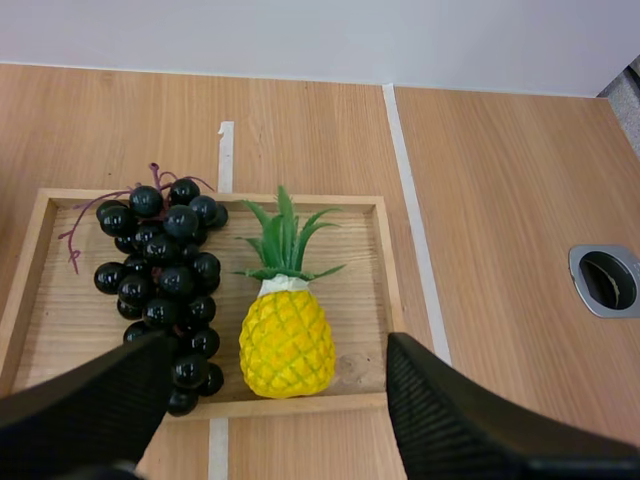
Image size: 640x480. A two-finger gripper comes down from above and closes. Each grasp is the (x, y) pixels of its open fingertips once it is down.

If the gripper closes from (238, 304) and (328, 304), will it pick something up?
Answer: Yes

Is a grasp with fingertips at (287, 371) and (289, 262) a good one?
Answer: No

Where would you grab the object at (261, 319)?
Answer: [[236, 295], [336, 307]]

